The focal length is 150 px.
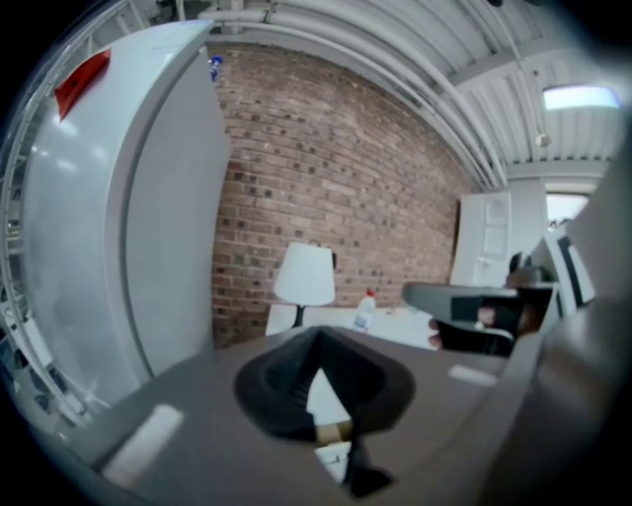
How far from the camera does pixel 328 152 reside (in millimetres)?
748

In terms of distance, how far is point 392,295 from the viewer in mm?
1057

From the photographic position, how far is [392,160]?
899 millimetres

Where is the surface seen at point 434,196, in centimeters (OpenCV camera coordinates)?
(105.4, -51.6, 109.7)

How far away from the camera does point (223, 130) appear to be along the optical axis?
392mm

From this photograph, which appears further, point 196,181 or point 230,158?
point 230,158

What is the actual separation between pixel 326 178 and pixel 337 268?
51.4 cm

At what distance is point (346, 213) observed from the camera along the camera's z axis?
0.83 m

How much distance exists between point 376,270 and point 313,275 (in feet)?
2.21

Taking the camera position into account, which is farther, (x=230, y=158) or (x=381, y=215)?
(x=381, y=215)

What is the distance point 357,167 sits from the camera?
2.689ft

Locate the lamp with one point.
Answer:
(305, 275)

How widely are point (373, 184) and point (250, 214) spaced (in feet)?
2.48

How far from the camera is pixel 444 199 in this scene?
116.8 cm

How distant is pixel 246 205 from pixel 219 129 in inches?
13.81

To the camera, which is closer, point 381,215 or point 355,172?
point 355,172

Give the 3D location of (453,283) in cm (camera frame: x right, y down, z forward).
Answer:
(145.0, 31.8, 124.2)

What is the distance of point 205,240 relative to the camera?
1.612ft
